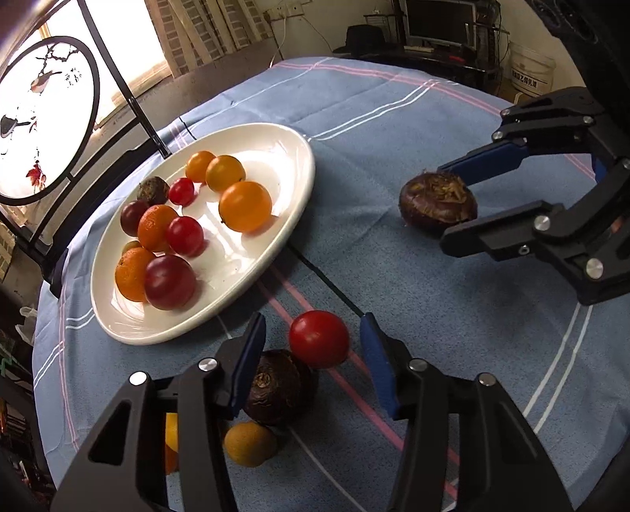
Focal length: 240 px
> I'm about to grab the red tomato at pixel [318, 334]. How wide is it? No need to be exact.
1 inch
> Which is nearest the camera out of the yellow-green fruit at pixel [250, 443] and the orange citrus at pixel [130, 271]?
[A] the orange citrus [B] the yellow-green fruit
B
